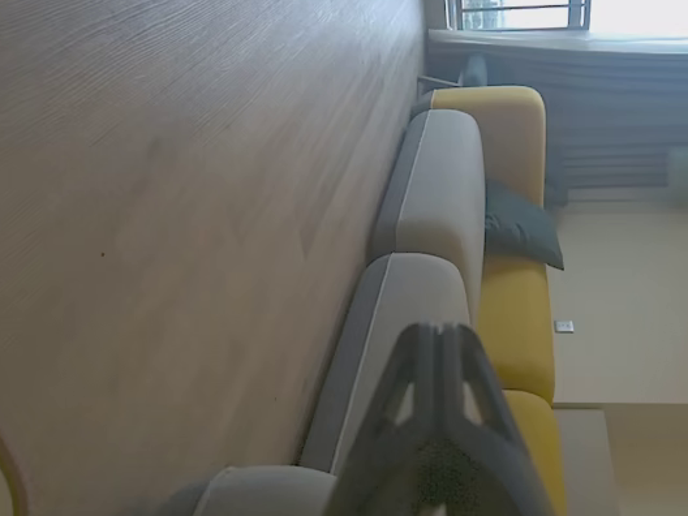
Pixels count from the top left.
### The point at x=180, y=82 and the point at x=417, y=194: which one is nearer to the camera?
the point at x=180, y=82

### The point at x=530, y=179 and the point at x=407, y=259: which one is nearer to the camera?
the point at x=407, y=259

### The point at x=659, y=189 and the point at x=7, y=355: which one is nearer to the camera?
the point at x=7, y=355

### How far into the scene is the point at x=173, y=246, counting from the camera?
0.99 metres

